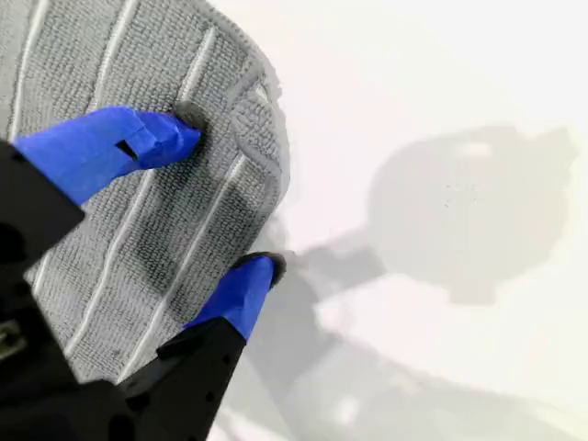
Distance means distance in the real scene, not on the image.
> How much is the distance from the spot at pixel [547, 34] to the spot at pixel [138, 311]?
18.6 cm
> For this image, determine the depth of the spot at pixel [179, 38].
14.6 cm
> Nearer to camera: the spot at pixel [82, 79], or the spot at pixel [475, 49]?
the spot at pixel [475, 49]
> From the camera, how far is the towel at [111, 230]?
17.8 cm
> does the spot at pixel [399, 86] sit further than 6.4 cm away from the lens
True or false?
true
> I'd like the distance from the camera to the spot at pixel [138, 311].
19.0 cm
> What's the range from the camera to the spot at pixel [141, 292]?
18.6 cm
> Not the pixel distance, the real one: how far is the towel at [111, 230] from the spot at pixel [475, 49]?
15.3 cm
